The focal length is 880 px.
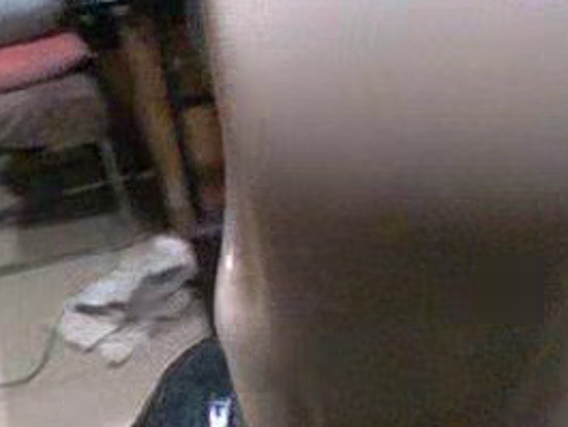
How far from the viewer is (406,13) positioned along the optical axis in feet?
0.179

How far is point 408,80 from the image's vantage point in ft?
0.178

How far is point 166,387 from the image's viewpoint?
75 millimetres

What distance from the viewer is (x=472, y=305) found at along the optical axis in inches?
2.24

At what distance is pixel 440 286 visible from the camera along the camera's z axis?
0.056 m
